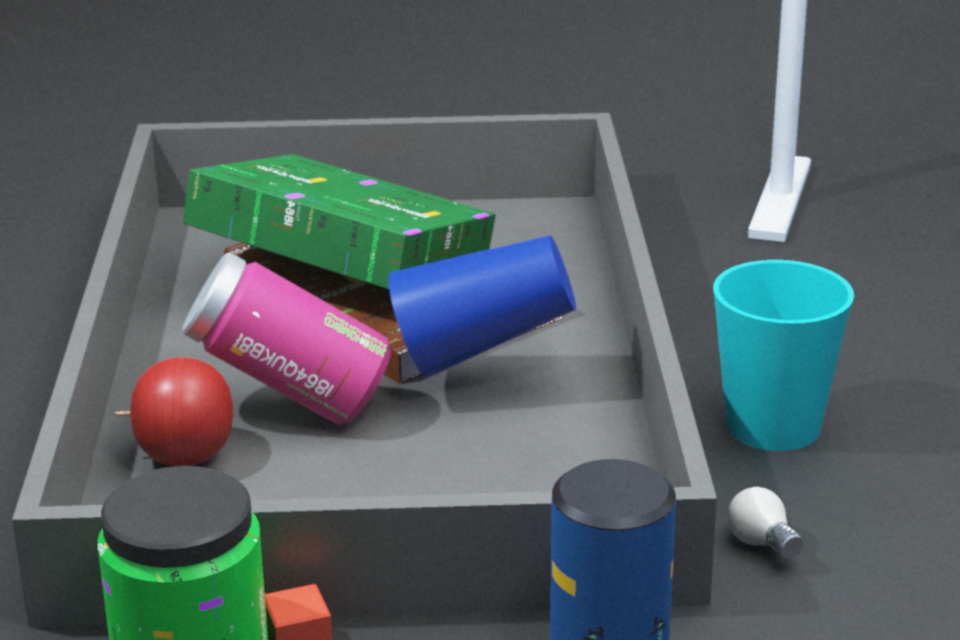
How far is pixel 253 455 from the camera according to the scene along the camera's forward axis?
4.140 ft

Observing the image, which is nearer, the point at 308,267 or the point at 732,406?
the point at 732,406

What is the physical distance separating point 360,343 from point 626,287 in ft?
0.780

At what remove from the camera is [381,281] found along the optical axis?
1344mm

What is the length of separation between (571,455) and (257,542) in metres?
0.308

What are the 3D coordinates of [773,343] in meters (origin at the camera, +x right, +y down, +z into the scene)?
(0.189, 0.015, 1.217)

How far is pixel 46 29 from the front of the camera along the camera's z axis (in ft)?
6.716

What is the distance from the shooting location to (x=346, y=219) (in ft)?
4.429

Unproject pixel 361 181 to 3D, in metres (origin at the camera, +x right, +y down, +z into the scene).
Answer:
(-0.092, -0.108, 1.473)

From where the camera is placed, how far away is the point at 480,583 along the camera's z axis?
43.33 inches

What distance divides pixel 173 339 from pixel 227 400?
0.629 feet

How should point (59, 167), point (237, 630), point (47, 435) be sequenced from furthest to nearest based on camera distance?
point (59, 167) > point (47, 435) > point (237, 630)

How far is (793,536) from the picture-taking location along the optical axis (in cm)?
113.2

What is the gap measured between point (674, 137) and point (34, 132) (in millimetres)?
603

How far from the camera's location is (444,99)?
6.070ft

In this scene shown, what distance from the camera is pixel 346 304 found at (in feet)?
4.603

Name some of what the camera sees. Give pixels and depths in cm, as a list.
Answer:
- cup [478,301]: 127.2 cm
- jar [182,558]: 97.4 cm

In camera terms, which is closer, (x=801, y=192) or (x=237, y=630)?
(x=237, y=630)
